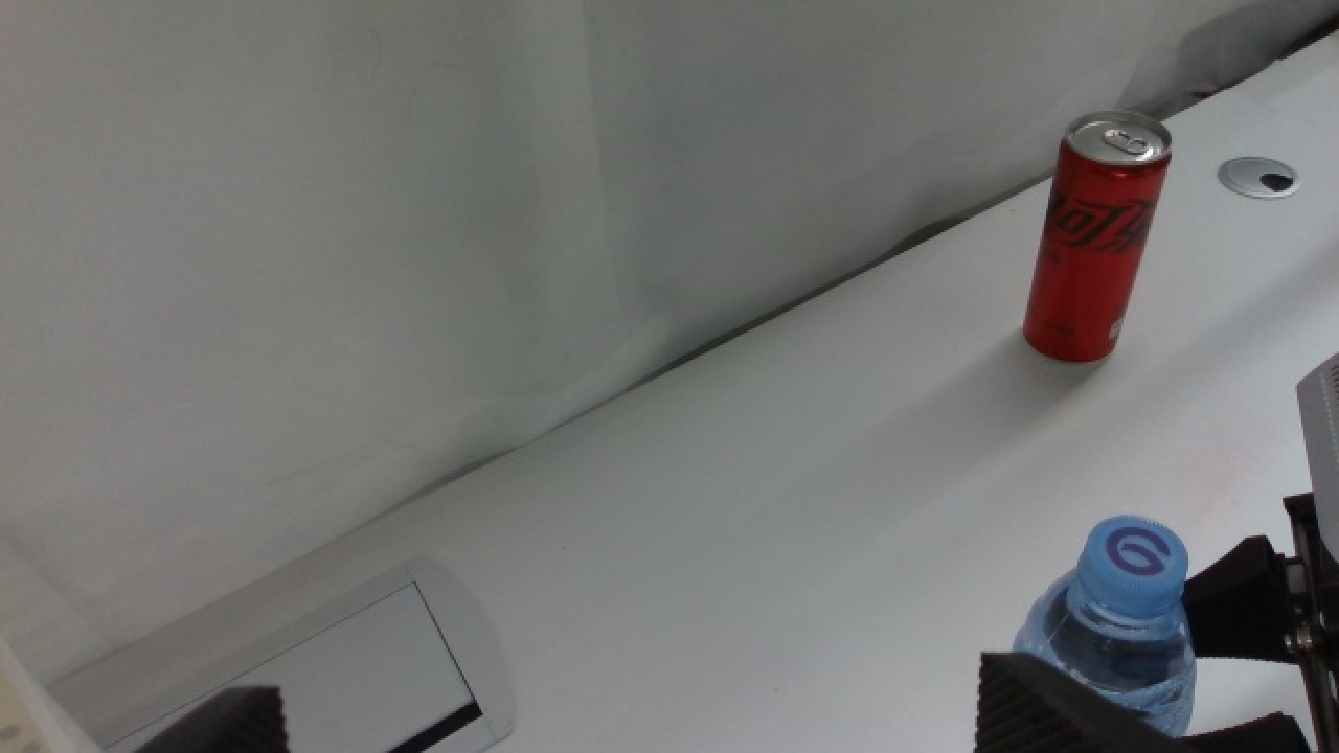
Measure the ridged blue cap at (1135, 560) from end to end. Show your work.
Physical size ≈ 3.0 cm
Opposite edges: (1119, 611), (1148, 521)
Size in the image = sqrt((1148 - 1119)^2 + (611 - 521)^2) = 95 px
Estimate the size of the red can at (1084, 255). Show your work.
Physical size ≈ 13.6 cm
Opposite edges: (1056, 356), (1126, 110)
Size in the image = sqrt((1126 - 1056)^2 + (356 - 110)^2) = 256 px
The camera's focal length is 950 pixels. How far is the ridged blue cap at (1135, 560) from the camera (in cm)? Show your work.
Depth = focal length * physical size / size in the image = 950 * 3.0 / 95 = 30.0 cm
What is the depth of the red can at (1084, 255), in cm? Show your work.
Depth = focal length * physical size / size in the image = 950 * 13.6 / 256 = 50.5 cm
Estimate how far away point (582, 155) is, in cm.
46.6
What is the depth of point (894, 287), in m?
0.61
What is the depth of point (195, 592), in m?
0.50
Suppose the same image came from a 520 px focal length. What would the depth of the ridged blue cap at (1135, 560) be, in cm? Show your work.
Depth = focal length * physical size / size in the image = 520 * 3.0 / 95 = 16.4 cm
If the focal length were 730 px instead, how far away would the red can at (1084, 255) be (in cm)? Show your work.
Depth = focal length * physical size / size in the image = 730 * 13.6 / 256 = 38.8 cm
